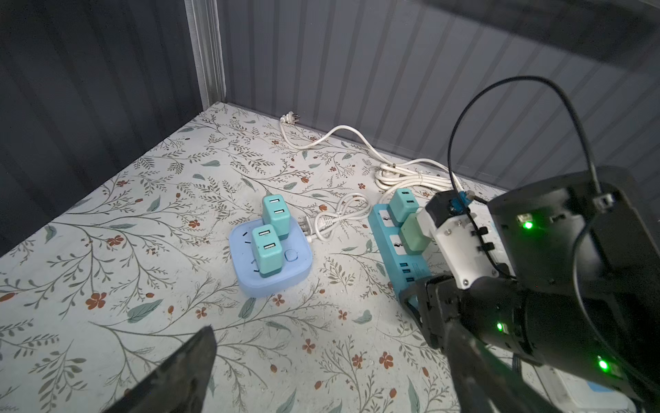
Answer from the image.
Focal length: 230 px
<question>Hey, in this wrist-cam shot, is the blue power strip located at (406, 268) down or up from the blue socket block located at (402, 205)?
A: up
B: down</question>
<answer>B: down</answer>
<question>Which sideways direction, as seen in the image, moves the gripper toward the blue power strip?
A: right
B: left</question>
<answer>A: right</answer>
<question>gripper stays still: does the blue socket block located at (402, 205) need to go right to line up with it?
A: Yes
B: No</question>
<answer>B: No</answer>
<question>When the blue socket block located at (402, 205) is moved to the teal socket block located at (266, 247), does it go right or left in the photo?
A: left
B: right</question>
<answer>A: left</answer>
